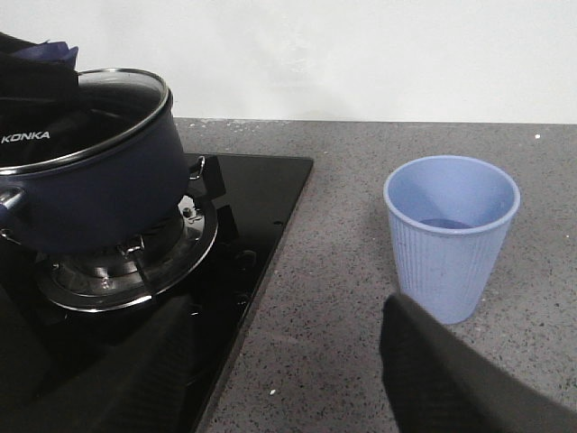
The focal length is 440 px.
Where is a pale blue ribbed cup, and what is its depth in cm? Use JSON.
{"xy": [451, 234], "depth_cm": 26.2}
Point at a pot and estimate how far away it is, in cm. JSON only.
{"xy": [86, 185], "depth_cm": 31.2}
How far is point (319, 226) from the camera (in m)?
0.44
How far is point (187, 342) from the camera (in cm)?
8.7
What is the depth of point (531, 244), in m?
0.39
